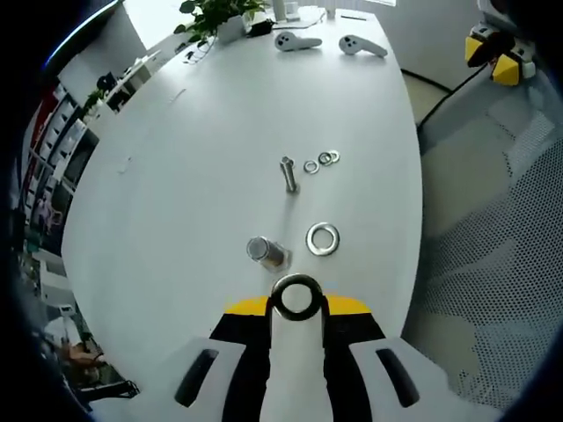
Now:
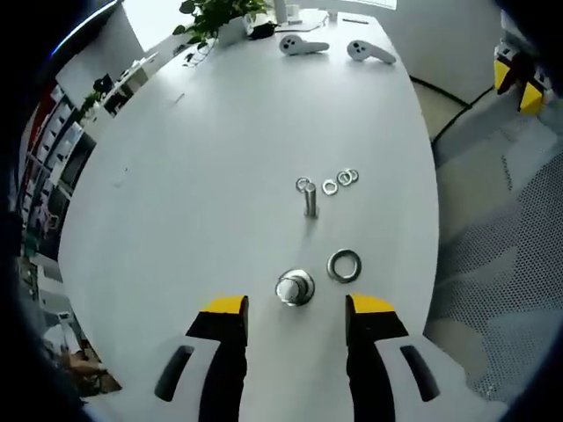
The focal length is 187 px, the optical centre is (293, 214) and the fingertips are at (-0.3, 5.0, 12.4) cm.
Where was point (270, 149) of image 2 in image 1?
[259, 135]
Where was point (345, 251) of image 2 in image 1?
[324, 225]
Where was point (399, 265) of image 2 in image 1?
[379, 241]
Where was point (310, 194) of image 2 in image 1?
[286, 168]
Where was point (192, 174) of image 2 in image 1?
[189, 161]
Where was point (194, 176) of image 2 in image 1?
[191, 162]
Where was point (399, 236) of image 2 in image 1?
[380, 213]
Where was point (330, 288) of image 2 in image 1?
[308, 260]
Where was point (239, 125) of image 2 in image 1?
[234, 115]
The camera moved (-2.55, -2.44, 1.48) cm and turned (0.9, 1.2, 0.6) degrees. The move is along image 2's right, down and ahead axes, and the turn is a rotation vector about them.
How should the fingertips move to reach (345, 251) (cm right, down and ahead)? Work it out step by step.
Match in image 1: (324, 225)
Lens distortion: too large to triangulate
Depth ≈ 19.0 cm
Right of the camera ≈ 5.6 cm
Down from the camera ≈ 4.0 cm
Offset = (right, down, depth) - fingertips = (5.6, 4.0, 19.0) - (-0.3, 5.0, 12.4) = (5.9, -1.0, 6.6) cm
Between the fingers? no
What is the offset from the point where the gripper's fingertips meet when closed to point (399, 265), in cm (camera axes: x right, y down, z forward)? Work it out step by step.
Match in image 1: (379, 241)
Lens distortion: too large to triangulate
Depth ≈ 17.9 cm
Right of the camera ≈ 11.9 cm
Down from the camera ≈ 5.7 cm
Offset = (right, down, depth) - fingertips = (11.9, 5.7, 17.9) - (-0.3, 5.0, 12.4) = (12.2, 0.7, 5.5) cm
Between the fingers? no
